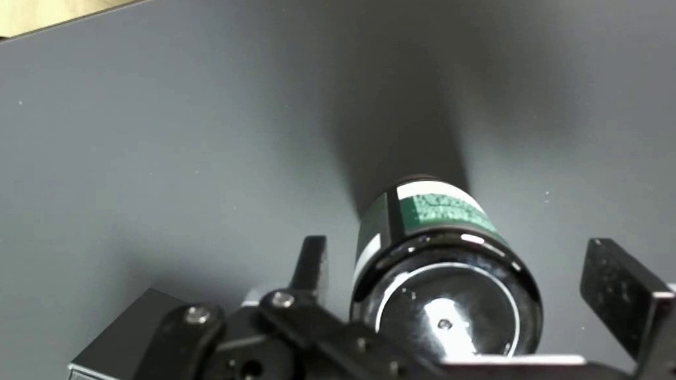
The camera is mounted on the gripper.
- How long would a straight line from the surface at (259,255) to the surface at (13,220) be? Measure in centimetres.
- 13.9 centimetres
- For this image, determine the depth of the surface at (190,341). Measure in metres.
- 0.099 metres
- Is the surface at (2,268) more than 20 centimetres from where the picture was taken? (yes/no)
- Yes
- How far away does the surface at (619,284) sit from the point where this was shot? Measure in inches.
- 5.2 inches
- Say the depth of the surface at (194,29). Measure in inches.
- 9.8 inches
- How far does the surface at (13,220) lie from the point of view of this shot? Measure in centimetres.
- 28.1 centimetres
